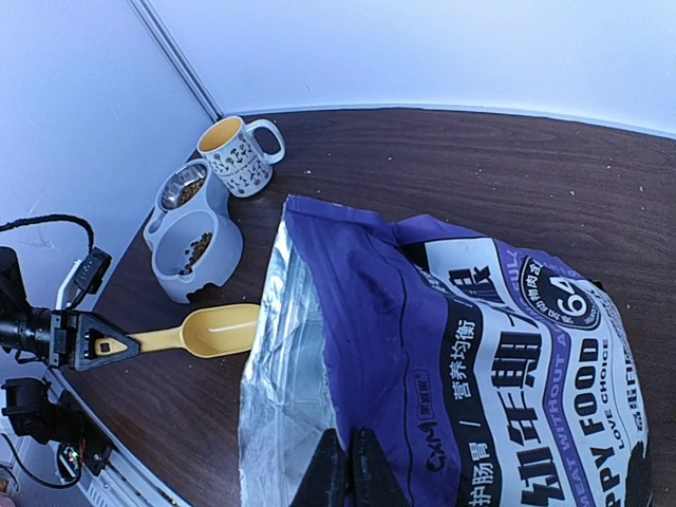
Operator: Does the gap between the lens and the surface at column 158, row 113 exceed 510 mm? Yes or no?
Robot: Yes.
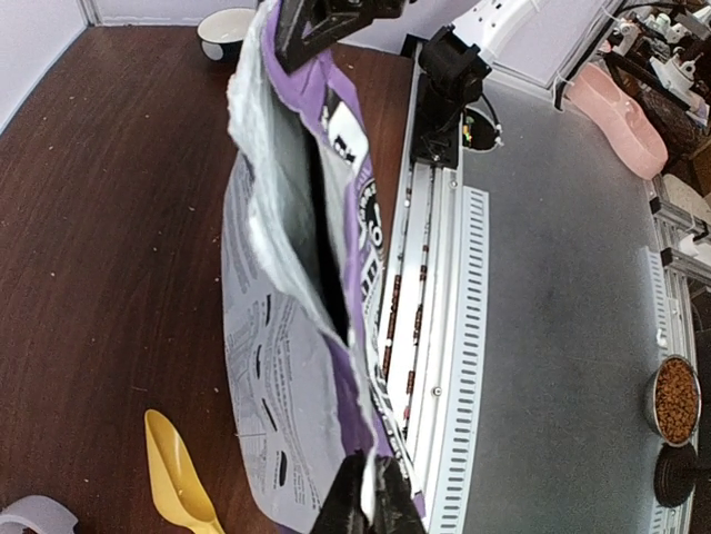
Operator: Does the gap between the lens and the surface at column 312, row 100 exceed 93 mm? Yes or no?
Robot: Yes.
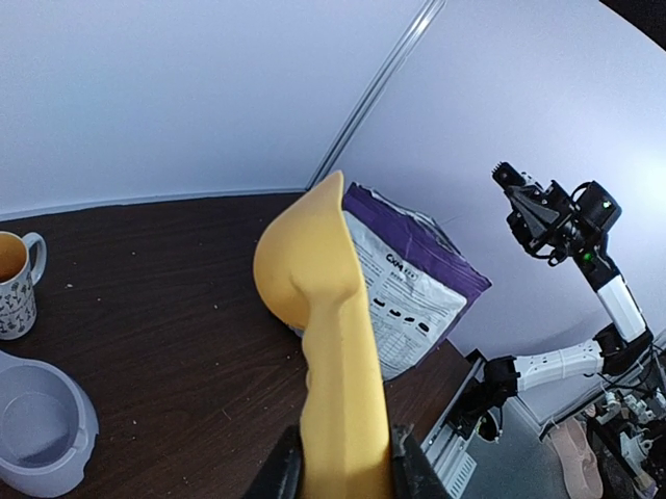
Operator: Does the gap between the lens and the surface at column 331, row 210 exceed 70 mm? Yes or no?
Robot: Yes.
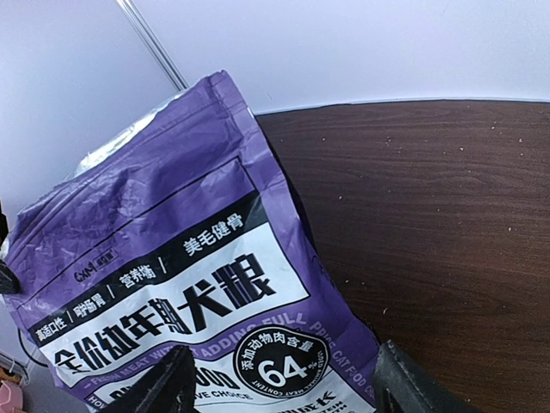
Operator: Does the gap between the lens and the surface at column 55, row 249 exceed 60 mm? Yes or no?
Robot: Yes.
